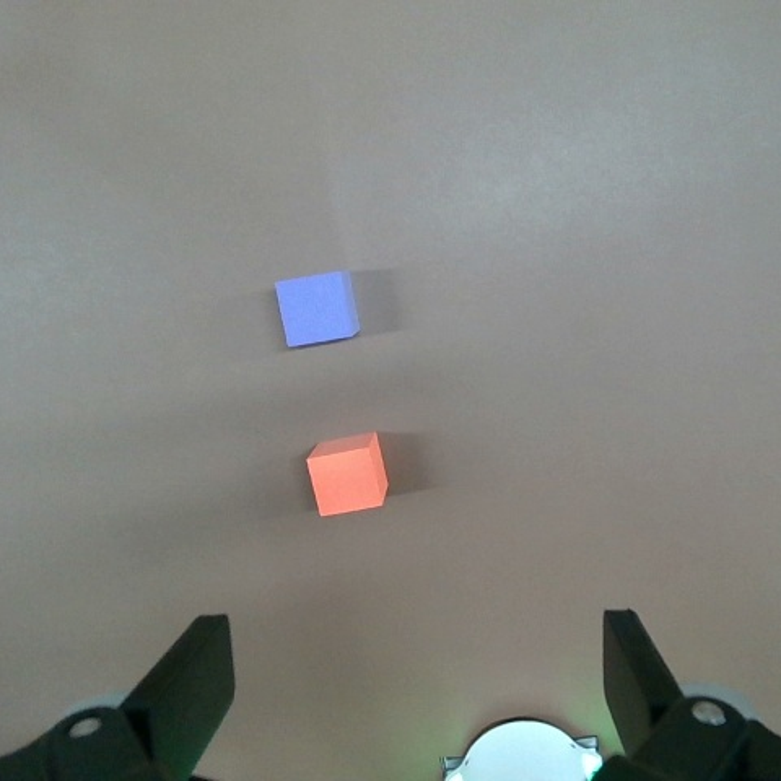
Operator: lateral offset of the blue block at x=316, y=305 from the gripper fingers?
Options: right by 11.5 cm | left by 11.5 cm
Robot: left by 11.5 cm
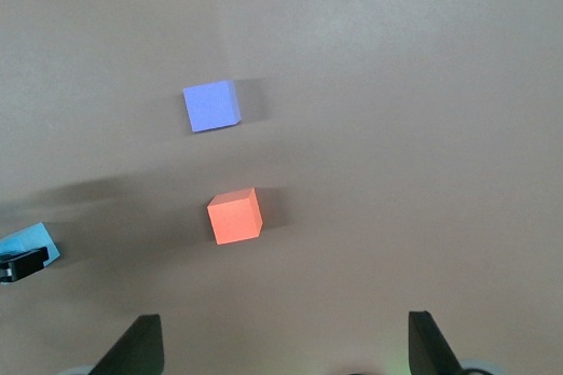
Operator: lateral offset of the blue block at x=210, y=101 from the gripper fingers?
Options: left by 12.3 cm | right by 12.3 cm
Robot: left by 12.3 cm
